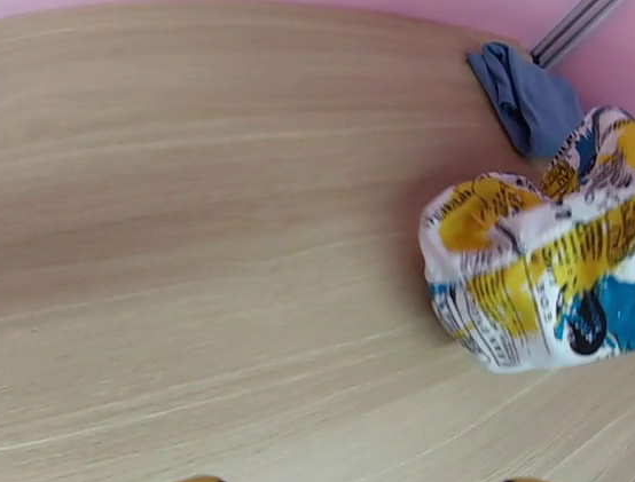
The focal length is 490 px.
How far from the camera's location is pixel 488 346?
0.332 meters

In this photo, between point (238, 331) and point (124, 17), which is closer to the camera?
point (238, 331)

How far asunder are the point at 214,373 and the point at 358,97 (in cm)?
32.5

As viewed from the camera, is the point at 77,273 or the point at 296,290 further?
the point at 296,290

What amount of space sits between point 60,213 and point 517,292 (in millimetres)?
338

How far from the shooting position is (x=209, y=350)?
33.6 centimetres

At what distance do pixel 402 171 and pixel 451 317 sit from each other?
0.604 feet

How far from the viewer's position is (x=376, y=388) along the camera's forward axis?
0.370 m

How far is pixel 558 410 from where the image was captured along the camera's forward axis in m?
0.427

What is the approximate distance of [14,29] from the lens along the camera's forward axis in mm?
384

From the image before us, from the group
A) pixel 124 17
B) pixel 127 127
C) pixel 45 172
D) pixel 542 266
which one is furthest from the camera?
pixel 124 17

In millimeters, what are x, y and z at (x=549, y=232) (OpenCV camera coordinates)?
(144, -6, 276)

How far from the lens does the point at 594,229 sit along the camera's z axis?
0.839 feet

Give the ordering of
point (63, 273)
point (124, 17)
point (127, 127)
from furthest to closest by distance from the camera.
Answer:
point (124, 17) > point (127, 127) > point (63, 273)

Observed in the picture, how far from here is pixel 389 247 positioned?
43.3 centimetres

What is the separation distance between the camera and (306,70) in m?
0.494

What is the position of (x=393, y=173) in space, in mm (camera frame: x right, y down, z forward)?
(75, -67, 474)

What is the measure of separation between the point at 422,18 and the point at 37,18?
0.514 meters

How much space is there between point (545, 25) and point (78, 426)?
2.820ft

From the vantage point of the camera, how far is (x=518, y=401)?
0.413 metres

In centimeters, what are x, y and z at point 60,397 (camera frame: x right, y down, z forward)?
(-17.9, 10.4, 28.0)

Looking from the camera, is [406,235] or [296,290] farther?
[406,235]

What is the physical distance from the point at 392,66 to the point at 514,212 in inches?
12.13
